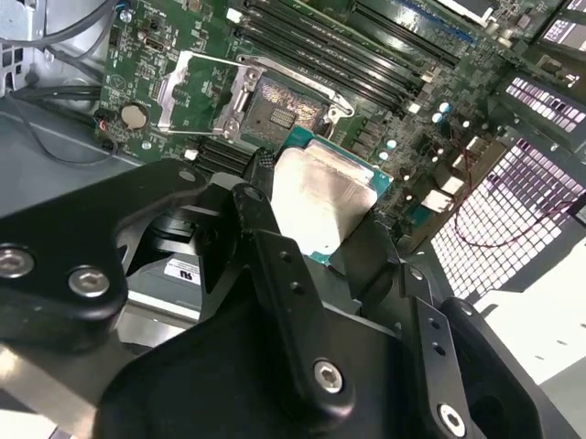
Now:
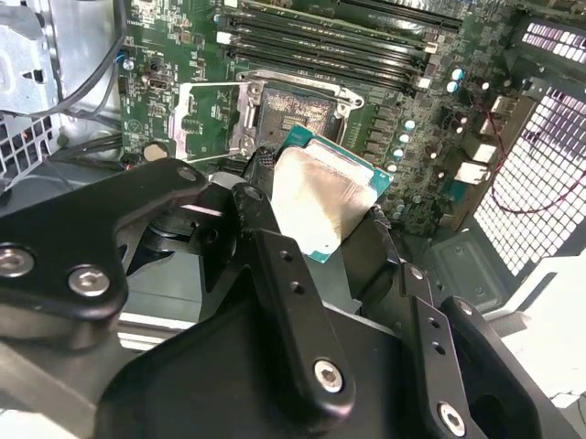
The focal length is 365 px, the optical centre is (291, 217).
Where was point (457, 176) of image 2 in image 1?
[424, 202]
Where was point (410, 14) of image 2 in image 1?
[416, 40]
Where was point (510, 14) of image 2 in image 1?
[500, 64]
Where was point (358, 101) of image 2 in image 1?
[349, 111]
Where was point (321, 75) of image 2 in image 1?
[320, 77]
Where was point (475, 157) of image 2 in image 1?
[443, 187]
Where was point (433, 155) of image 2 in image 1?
[406, 178]
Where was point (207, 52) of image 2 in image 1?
[212, 25]
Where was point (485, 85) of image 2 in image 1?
[466, 123]
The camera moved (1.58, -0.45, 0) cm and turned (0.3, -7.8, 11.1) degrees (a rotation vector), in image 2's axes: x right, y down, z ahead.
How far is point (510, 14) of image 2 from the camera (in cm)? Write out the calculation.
In image 1: (500, 64)
Lens distortion: small
Without the rotation = (500, 64) rotated by (-0.3, 7.8, -11.1) degrees = (533, 7)
Shift in x = 533 - 510 = 23 px
Pixels from centre = 533 - 291 = 242 px
Depth = (focal length * move right - pixels from centre * move ahead) / shift = (365 * 1.58 - 242 * 0) / 23 = (576.7 - 0) / 23 = 576.7 / 23 = 25.1 cm
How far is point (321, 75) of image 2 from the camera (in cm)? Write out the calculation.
In image 1: (320, 77)
Lens distortion: small
Without the rotation = (320, 77) rotated by (-0.3, 7.8, -11.1) degrees = (342, 69)
Shift in x = 342 - 321 = 21 px
Pixels from centre = 342 - 291 = 51 px
Depth = (focal length * move right - pixels from centre * move ahead) / shift = (365 * 1.58 - 51 * 0) / 21 = (576.7 - 0) / 21 = 576.7 / 21 = 27.5 cm
